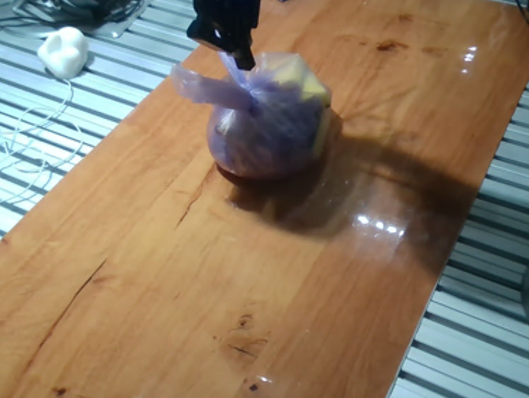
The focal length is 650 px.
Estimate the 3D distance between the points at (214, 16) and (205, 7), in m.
0.017
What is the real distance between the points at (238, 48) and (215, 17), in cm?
6.1
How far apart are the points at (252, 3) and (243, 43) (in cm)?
5.0
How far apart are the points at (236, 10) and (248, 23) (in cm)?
2.6
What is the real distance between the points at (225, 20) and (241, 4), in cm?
2.8
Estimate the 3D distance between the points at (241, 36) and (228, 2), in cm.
6.5
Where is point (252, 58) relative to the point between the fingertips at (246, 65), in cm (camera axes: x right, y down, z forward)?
0.9, -0.7, -1.0
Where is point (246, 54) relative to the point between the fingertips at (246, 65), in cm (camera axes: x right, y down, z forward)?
0.1, -1.3, -1.0
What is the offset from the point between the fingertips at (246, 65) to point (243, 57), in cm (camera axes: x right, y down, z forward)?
0.0, -0.6, -2.6
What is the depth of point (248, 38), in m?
0.825
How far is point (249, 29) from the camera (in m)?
0.815
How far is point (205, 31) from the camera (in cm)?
74.9
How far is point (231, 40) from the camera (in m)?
0.798
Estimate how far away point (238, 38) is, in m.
0.801
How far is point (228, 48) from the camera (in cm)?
78.9
